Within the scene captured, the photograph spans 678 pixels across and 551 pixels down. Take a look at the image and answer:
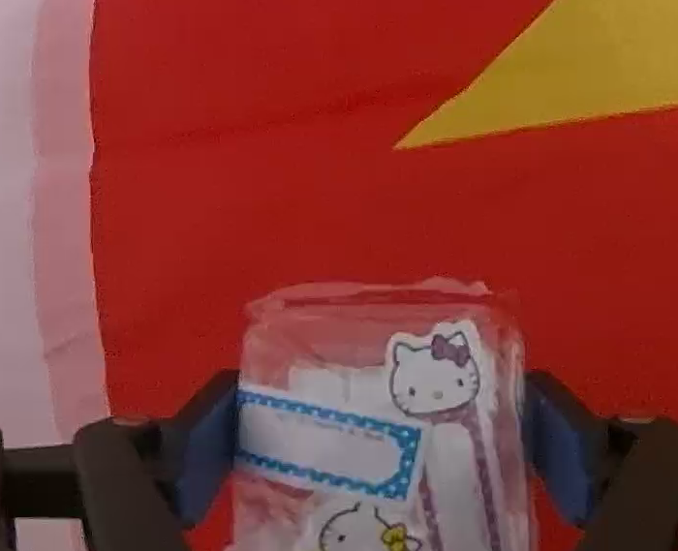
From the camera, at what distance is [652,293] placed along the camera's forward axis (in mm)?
185

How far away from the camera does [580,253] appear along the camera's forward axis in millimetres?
190

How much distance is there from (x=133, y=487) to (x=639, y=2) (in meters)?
0.211

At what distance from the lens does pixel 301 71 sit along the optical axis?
0.213 meters

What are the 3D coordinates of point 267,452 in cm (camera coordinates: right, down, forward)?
(-1.3, 3.2, 12.6)

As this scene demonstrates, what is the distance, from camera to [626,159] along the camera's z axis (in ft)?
0.644

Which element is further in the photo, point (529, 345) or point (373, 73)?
point (373, 73)

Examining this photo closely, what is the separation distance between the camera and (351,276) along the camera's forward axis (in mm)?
194

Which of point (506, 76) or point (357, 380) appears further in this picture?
point (506, 76)

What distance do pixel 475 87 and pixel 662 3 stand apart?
0.075m

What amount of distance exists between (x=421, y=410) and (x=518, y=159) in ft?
0.338

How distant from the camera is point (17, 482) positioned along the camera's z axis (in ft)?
0.312

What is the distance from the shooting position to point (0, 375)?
0.196 m

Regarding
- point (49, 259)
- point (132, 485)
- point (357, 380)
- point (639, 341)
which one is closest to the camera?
point (132, 485)

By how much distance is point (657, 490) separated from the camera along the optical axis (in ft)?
0.265

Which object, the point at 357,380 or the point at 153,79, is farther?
the point at 153,79

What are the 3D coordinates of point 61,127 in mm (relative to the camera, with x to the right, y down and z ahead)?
(-89, -46, 216)

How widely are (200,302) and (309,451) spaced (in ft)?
0.275

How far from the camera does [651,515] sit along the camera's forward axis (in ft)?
0.246

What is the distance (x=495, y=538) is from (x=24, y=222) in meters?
0.165

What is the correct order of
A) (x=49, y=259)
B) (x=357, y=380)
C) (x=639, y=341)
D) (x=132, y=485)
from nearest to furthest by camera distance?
(x=132, y=485) < (x=357, y=380) < (x=639, y=341) < (x=49, y=259)

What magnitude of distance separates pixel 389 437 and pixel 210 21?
0.516 ft

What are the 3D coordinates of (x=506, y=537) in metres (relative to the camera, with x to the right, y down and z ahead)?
(0.028, 0.046, 0.117)
